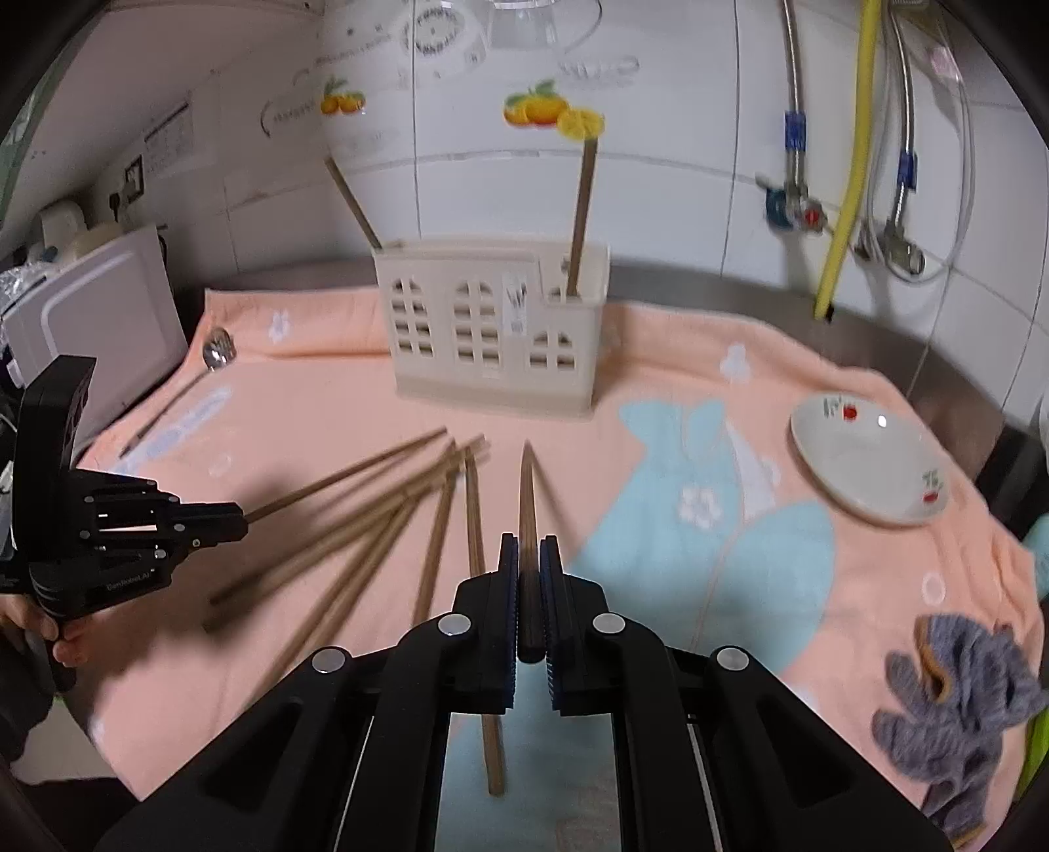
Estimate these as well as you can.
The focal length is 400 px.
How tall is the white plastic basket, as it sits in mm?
141 mm
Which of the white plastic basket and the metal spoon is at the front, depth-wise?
The white plastic basket
